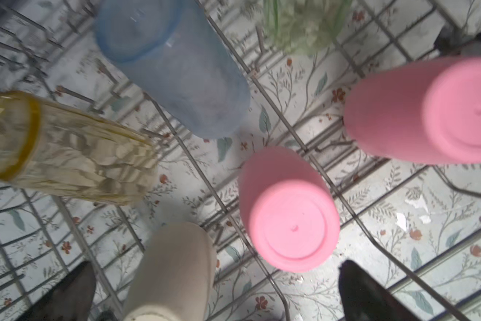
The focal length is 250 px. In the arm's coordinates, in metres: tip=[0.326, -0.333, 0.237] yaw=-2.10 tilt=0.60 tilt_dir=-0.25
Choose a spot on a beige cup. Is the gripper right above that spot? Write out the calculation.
Beige cup: pixel (173, 281)
Where the gripper would land: (248, 196)
Offset right in the image ~ -0.051 m
Offset up in the image ~ -0.045 m
Image right, in the arm's axes = (cos(yaw), sin(yaw)) = (cos(-2.10), sin(-2.10)) = (-0.505, -0.863)
Image up, in the arm's axes = (-sin(yaw), cos(yaw)) = (0.863, -0.505)
Move = offset right * image right + offset up * image up = -0.051 * (-0.505, -0.863) + (-0.045) * (0.863, -0.505) = (-0.013, 0.067) m
New position = tip + move = (0.326, -0.333) + (-0.013, 0.067) = (0.313, -0.266) m
Distance to move = sqrt((-0.013)**2 + 0.067**2) = 0.068 m
Lined up (within 0.02 m)? 0.068 >= 0.02, so no
